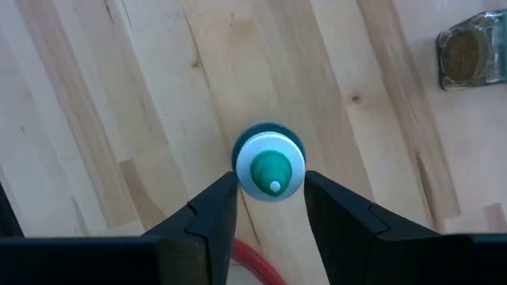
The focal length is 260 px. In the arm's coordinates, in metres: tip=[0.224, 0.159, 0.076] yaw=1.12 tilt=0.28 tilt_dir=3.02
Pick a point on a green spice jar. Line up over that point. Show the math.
Green spice jar: at (472, 43)
Spot straight below the gripper: (276, 186)
Offset right in the image ≈ 0.116 m
Offset up in the image ≈ 0.073 m
Image right, in the arm's axes = (cos(yaw), sin(yaw)) = (cos(1.12), sin(1.12)) = (0.436, 0.900)
Image up, in the arm's axes = (-sin(yaw), cos(yaw)) = (-0.900, 0.436)
Move = offset right · image right + offset up · image up = 0.116 · (0.436, 0.900) + 0.073 · (-0.900, 0.436) = (-0.015, 0.136) m
Target = tip + move = (0.224, 0.159) + (-0.015, 0.136) = (0.209, 0.295) m
Length of the move = √((-0.015)² + 0.136²) = 0.137 m
Lined up before the move (within 0.02 m)? 0.137 ≥ 0.02, so no
